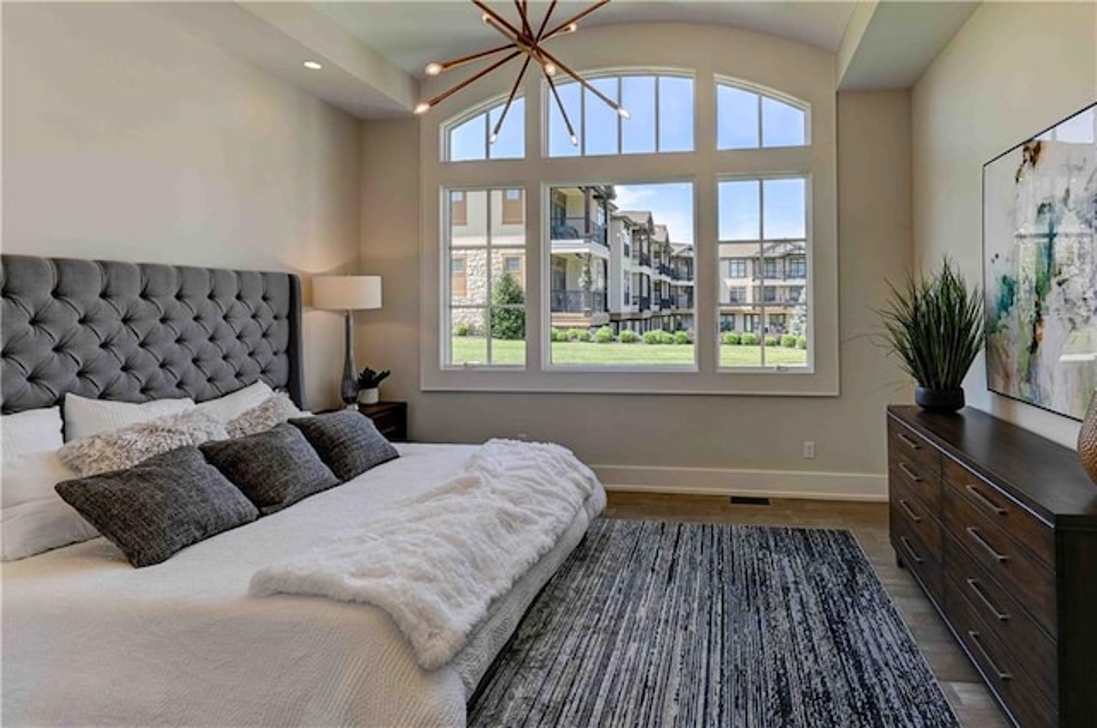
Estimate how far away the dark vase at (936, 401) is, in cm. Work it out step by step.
Endpoints: (915, 399), (965, 401)
Actual size ≈ 24.6 cm
Size in the image = sqrt((965 - 915)^2 + (401 - 399)^2) = 50 px
Focal length ≈ 680 px
Depth = focal length * actual size / size in the image = 680 * 24.6 / 50 = 334.6 cm
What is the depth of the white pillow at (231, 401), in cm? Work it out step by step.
Endpoints: (208, 414), (273, 389)
Actual size ≈ 36.2 cm
Size in the image = sqrt((273 - 208)^2 + (414 - 389)^2) = 70 px
Depth = focal length * actual size / size in the image = 680 * 36.2 / 70 = 351.7 cm
